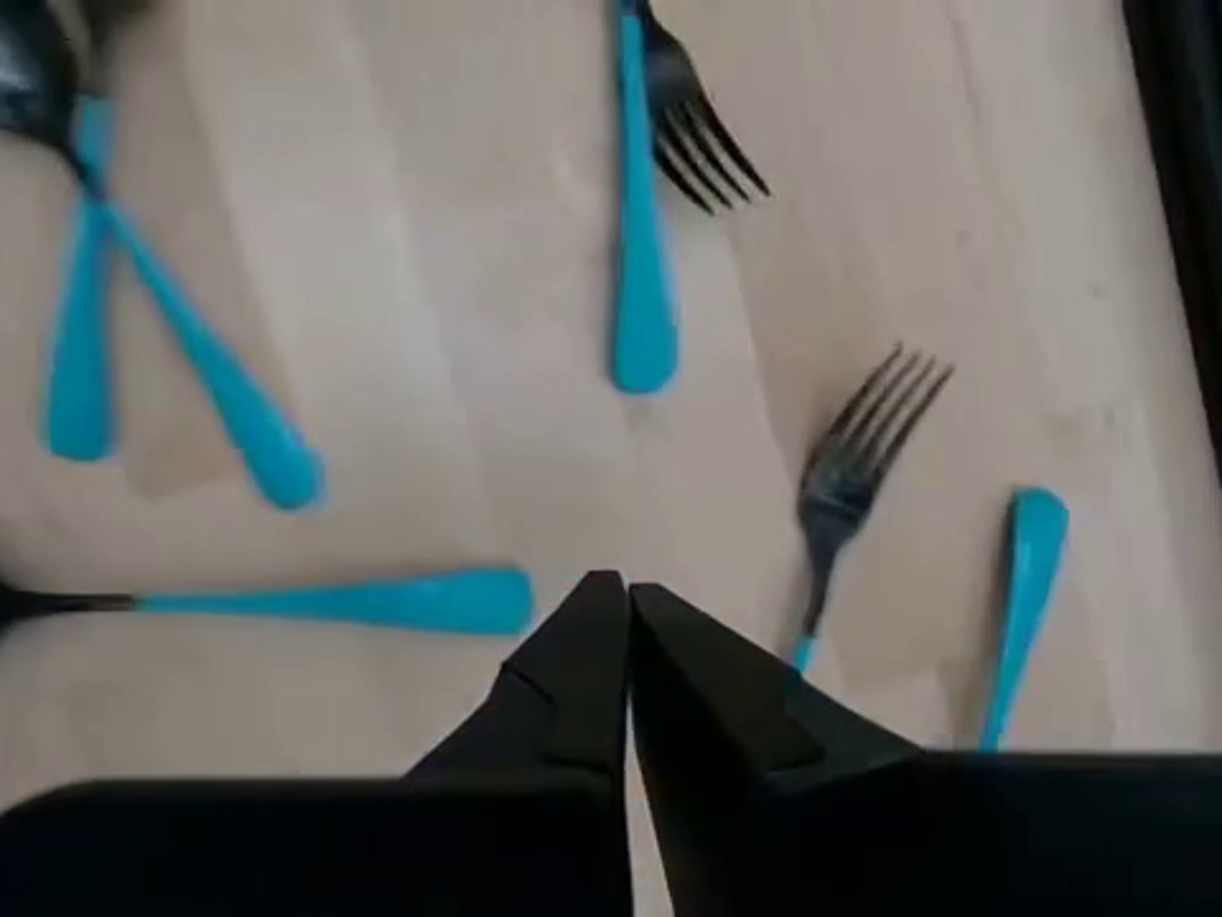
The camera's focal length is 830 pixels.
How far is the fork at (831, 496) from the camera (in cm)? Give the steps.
Real size ~ 2.5 cm
Edges: (802, 482), (869, 515)
Apparent size = sqrt((869 - 802)**2 + (515 - 482)**2) = 75 px
Depth = focal length * real size / apparent size = 830 * 2.5 / 75 = 27.7 cm
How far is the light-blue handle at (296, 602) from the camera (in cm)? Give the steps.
Real size ~ 11.2 cm
Edges: (138, 602), (533, 602)
Apparent size = 533 - 138 = 395 px
Depth = focal length * real size / apparent size = 830 * 11.2 / 395 = 23.5 cm
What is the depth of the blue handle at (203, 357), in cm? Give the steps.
Real size ~ 9.3 cm
Edges: (109, 227), (310, 503)
Apparent size = sqrt((310 - 109)**2 + (503 - 227)**2) = 341 px
Depth = focal length * real size / apparent size = 830 * 9.3 / 341 = 22.6 cm
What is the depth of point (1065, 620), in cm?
28.4
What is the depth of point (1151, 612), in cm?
29.0
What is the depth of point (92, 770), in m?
0.23
